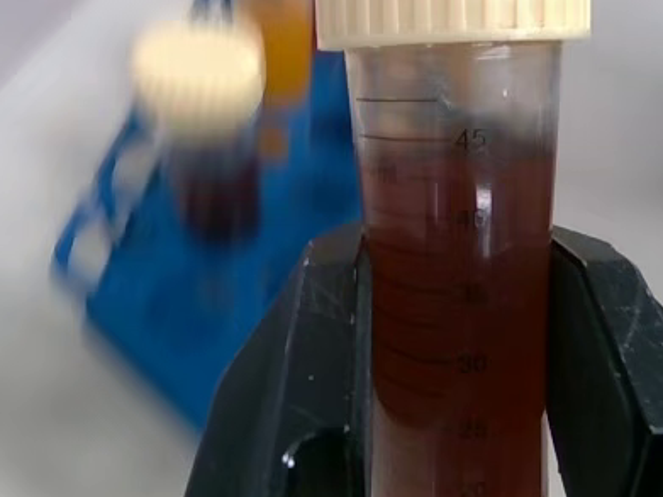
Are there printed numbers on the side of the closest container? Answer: Yes, there are.
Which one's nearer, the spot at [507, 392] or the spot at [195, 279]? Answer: spot at [507, 392]
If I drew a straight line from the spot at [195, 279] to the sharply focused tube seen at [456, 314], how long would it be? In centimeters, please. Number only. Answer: 15.8
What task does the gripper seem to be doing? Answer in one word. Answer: Grasping
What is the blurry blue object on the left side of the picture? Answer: It looks like a blue rack for holding tubes.
